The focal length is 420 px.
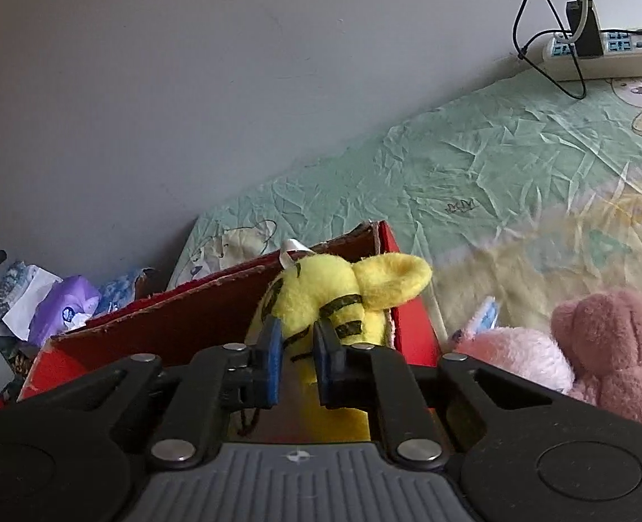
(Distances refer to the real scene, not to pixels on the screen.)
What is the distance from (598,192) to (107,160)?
669 mm

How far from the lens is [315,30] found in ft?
1.590

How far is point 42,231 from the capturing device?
0.699 metres

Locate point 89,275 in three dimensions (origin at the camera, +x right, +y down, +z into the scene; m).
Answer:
(-0.473, 0.037, 0.768)

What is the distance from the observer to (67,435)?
54 millimetres

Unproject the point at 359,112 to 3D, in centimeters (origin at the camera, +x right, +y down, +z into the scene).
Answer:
(5.4, -20.6, 55.8)

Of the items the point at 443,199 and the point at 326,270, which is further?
the point at 443,199

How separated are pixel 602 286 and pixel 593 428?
0.240 meters

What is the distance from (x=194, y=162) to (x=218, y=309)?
1.380ft

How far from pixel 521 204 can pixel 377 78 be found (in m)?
0.290

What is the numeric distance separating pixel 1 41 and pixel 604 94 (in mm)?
860

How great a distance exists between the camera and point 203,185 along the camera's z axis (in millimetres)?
634

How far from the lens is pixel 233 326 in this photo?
0.849 feet

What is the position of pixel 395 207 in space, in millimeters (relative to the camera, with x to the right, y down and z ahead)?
(78, -55, 429)

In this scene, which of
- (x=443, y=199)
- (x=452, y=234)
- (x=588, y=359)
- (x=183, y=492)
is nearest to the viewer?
(x=183, y=492)

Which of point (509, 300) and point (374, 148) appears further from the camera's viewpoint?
point (374, 148)

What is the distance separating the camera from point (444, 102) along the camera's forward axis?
1.782 ft

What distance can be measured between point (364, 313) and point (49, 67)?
63.8cm

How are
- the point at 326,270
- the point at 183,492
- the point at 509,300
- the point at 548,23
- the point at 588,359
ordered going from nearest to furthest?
the point at 183,492 < the point at 326,270 < the point at 588,359 < the point at 509,300 < the point at 548,23

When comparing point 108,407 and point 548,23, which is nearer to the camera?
point 108,407

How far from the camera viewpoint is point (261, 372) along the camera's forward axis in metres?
0.099

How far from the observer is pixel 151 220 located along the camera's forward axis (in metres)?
0.679

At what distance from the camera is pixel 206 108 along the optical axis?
55.4cm
